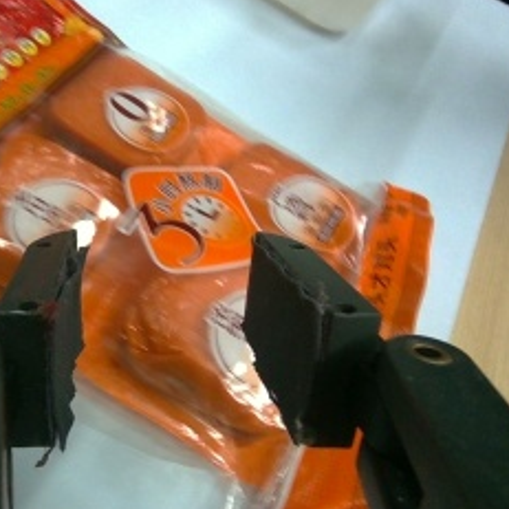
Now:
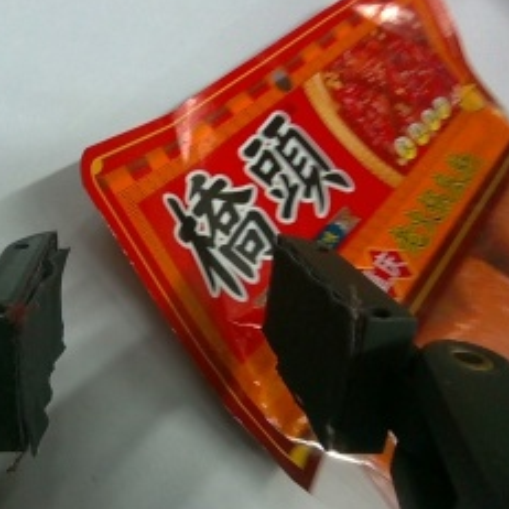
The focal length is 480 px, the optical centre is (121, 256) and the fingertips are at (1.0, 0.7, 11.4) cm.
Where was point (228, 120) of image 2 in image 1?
out of view
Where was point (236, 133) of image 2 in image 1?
out of view
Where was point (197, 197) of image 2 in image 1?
out of view
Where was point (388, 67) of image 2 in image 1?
out of view
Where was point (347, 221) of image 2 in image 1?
out of view
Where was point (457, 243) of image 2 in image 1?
[9, 125]
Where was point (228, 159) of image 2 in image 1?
out of view
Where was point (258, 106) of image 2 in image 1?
out of view
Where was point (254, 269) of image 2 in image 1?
out of view
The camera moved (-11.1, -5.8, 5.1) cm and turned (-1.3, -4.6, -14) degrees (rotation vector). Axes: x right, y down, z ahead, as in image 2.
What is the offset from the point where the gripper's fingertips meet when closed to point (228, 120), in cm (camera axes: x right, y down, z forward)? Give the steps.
Match in image 1: out of view, so can't triangulate
Depth by eye ≈ 14.0 cm
Right of the camera = (x - centre x) · depth / focal length = (228 - 121) · 14.0 / 480 = 3.1 cm
Down from the camera = (y - centre y) · depth / focal length = (120 - 256) · 14.0 / 480 = -4.0 cm
Offset = (right, down, depth) - fingertips = (3.1, -4.0, 14.0) - (1.0, 0.7, 11.4) = (2.1, -4.7, 2.6) cm
Between the fingers? no
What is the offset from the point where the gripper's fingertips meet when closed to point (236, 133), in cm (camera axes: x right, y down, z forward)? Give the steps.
Match in image 1: out of view, so can't triangulate
Depth by eye ≈ 13.9 cm
Right of the camera = (x - centre x) · depth / focal length = (236 - 121) · 13.9 / 480 = 3.3 cm
Down from the camera = (y - centre y) · depth / focal length = (133 - 256) · 13.9 / 480 = -3.6 cm
Offset = (right, down, depth) - fingertips = (3.3, -3.6, 13.9) - (1.0, 0.7, 11.4) = (2.3, -4.3, 2.5) cm
Between the fingers? no
